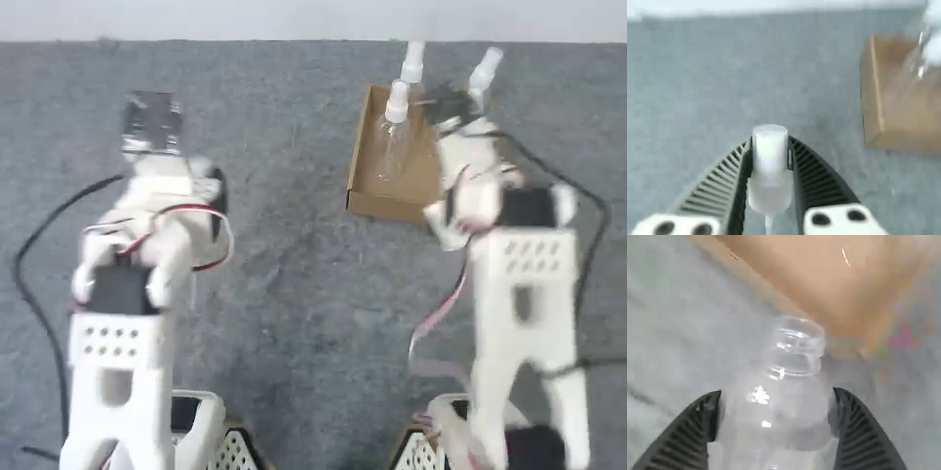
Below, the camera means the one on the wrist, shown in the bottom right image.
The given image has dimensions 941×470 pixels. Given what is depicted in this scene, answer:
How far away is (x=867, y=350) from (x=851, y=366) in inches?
0.72

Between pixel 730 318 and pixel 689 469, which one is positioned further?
pixel 730 318

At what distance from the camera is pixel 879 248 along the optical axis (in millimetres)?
280

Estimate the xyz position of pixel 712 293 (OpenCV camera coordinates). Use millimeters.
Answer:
(-53, -44, 243)

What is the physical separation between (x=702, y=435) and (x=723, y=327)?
0.481 feet

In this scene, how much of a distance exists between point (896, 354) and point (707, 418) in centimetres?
19.2

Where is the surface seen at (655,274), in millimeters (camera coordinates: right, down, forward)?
(-92, -56, 238)

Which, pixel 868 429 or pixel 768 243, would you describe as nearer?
pixel 868 429

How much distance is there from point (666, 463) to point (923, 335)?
0.769 feet

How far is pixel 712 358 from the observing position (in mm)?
245

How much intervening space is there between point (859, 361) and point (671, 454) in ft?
0.630

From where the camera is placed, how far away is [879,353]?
0.865 ft

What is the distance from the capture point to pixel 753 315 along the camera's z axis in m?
0.248

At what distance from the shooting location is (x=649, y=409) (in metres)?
0.240

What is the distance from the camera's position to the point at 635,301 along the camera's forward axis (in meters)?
0.236

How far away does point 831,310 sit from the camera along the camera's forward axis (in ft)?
0.917

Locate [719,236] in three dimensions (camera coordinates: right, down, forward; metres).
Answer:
(-0.052, -0.094, 0.266)

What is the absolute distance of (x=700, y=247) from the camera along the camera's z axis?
24.0 centimetres

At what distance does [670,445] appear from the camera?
0.098 m

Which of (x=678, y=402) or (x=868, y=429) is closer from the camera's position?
(x=868, y=429)

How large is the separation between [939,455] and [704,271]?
9.54 inches
